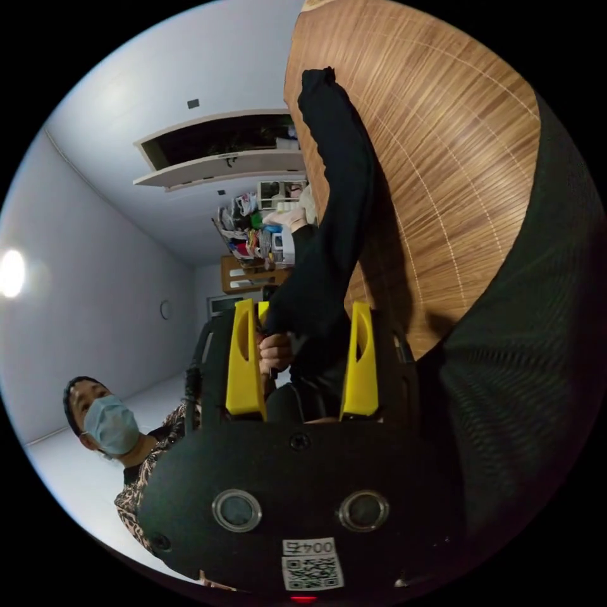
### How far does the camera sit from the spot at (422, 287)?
Roughly 20.6 cm from the viewpoint.

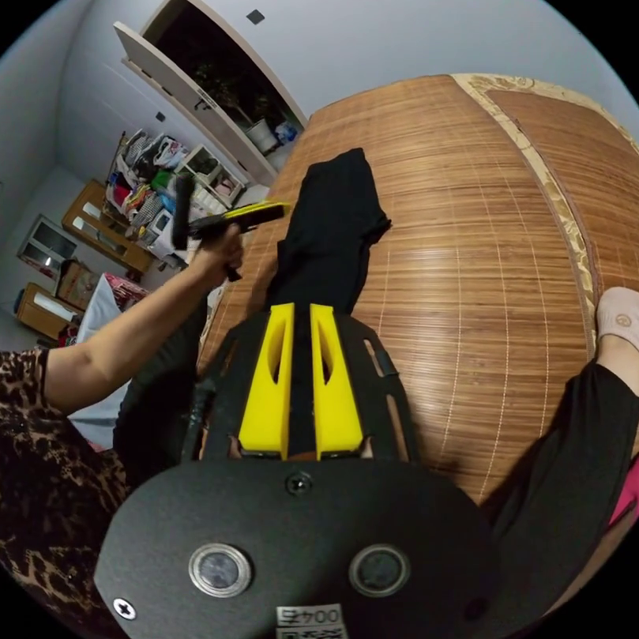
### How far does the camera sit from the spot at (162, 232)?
Roughly 178.6 cm from the viewpoint.

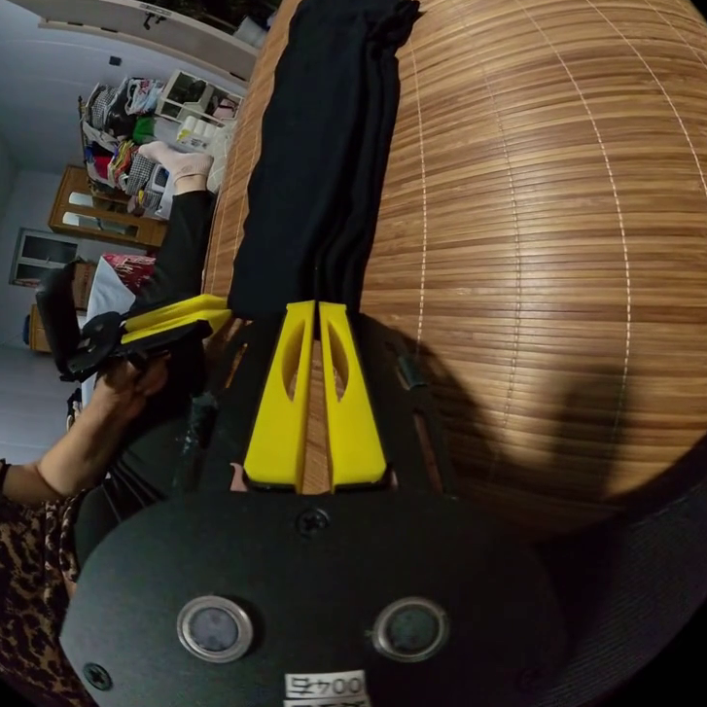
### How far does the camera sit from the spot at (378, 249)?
Roughly 18.5 cm from the viewpoint.

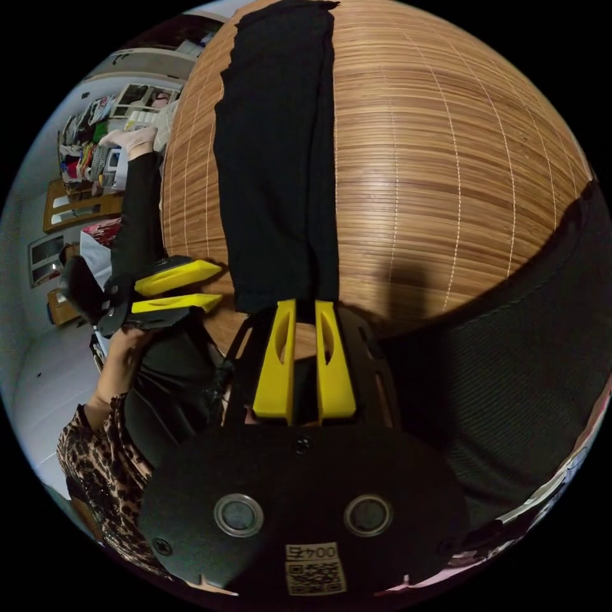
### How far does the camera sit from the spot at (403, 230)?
Roughly 13.8 cm from the viewpoint.

